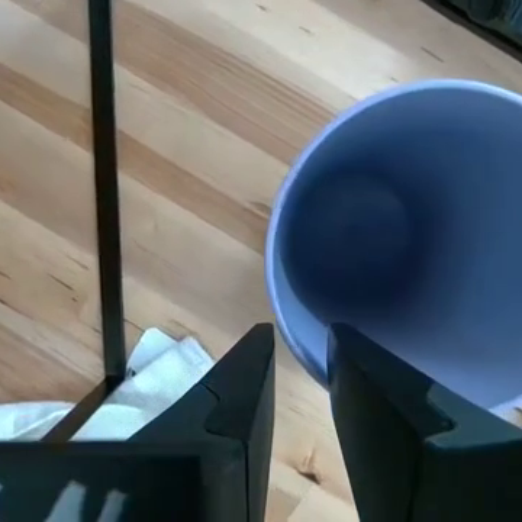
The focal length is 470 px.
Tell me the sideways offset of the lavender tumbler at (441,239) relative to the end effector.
right 2.2 inches

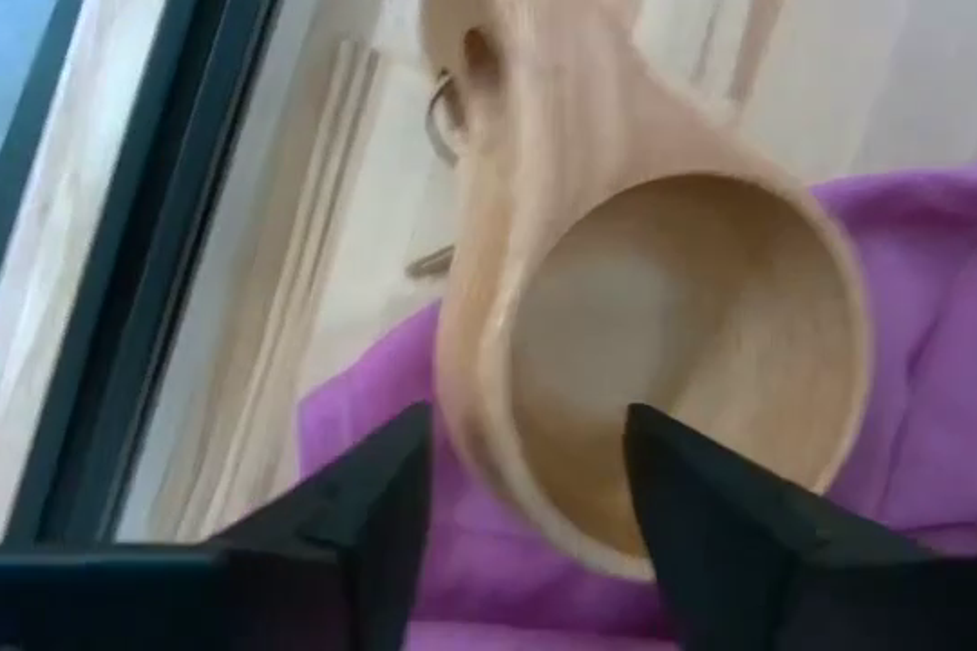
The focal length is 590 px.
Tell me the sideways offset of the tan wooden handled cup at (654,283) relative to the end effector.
right 1.4 inches

